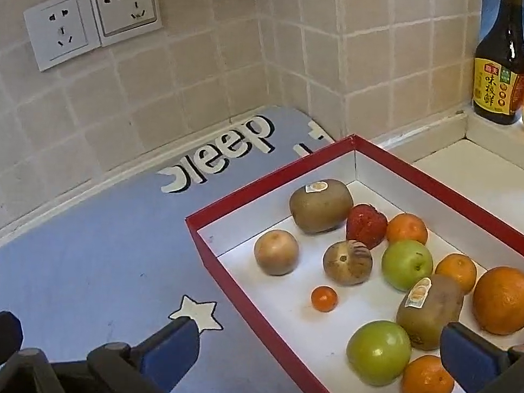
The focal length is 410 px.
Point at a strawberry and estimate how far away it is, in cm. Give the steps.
Position in the image: (364, 224)
Endpoints: (347, 218), (385, 234)
Size in the image = √((385 − 347)² + (234 − 218)²) = 41 px
True size ≈ 4.3 cm
Depth = focal length × true size ÷ size in the image = 410 × 4.3 ÷ 41 = 43.0 cm
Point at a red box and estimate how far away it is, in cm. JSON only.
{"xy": [265, 276], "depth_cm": 41.0}
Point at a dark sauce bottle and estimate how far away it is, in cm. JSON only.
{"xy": [500, 44], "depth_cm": 51.2}
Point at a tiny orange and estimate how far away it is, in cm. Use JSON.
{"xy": [324, 296], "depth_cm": 36.6}
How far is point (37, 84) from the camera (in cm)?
39.5
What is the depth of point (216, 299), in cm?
39.4
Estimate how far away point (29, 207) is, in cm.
46.7
